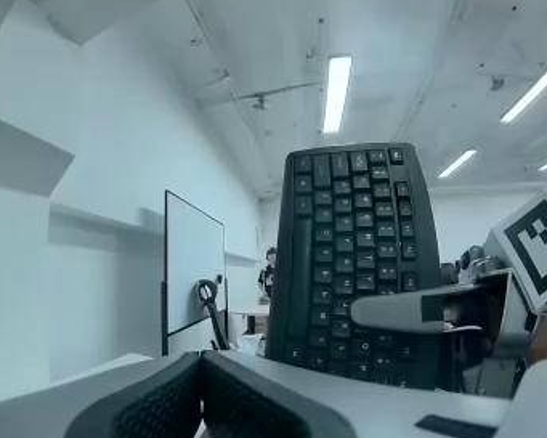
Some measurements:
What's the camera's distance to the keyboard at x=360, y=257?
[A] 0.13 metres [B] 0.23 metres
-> B
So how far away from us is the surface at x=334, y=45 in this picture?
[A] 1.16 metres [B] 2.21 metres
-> B
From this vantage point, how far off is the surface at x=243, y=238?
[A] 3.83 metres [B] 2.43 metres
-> A
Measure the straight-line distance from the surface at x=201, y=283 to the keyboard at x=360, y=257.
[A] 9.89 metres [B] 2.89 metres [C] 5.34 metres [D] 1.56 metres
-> D
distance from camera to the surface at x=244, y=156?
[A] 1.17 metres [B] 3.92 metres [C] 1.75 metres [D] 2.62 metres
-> B
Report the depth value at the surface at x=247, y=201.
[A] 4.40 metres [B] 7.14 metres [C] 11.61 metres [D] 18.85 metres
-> A
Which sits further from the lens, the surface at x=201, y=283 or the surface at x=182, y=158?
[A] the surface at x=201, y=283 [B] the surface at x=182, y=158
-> B
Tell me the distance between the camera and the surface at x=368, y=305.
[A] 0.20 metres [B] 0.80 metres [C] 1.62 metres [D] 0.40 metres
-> A
